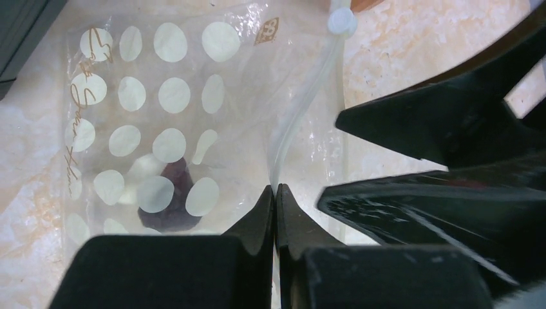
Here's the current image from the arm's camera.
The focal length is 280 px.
Point (46, 60) — depth?

Estimated at 25.8 centimeters.

Kindly provide the distance between point (257, 129) and point (501, 27).

Somewhere around 44.6 centimeters.

Has point (53, 287) got more than 50 centimeters of space between it and the camera? (yes/no)

no

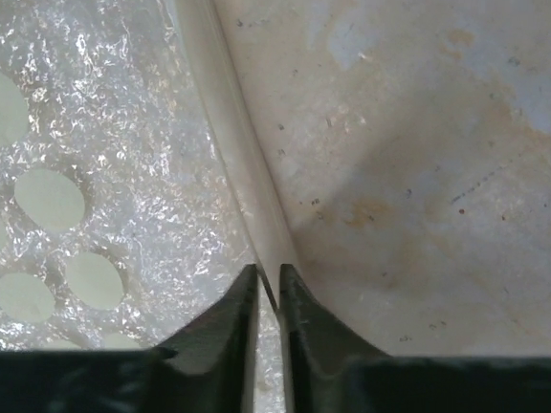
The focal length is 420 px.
Point (48, 240) — depth?

Estimated at 19.1 centimeters.

Kindly provide the distance between point (476, 17) and point (48, 240).

Somewhere around 19.1 centimeters.

Has point (542, 203) got more than 5.9 centimeters of space between it and the camera? (yes/no)

yes

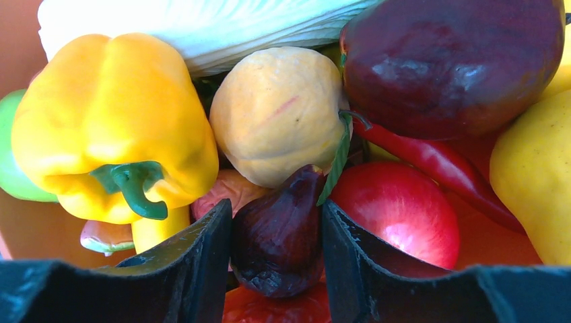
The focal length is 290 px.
Point (336, 233) — depth?

Estimated at 9.6 centimeters.

Kindly provide the distance between point (336, 233) and point (314, 142).

Somewhere around 5.1 centimeters.

Has point (314, 142) got more than 7 centimeters of space between it and the camera? (yes/no)

yes

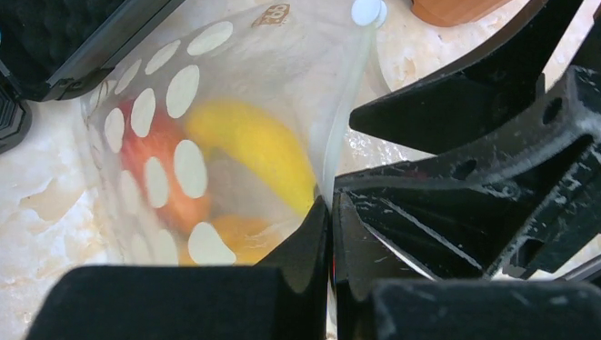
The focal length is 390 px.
Point (450, 156) — depth?

Estimated at 13.0 centimeters.

Kindly provide the distance between point (353, 88) and point (35, 121).

Somewhere around 28.4 centimeters.

Has point (35, 121) got more than 70 centimeters of space between it and the camera? (yes/no)

no

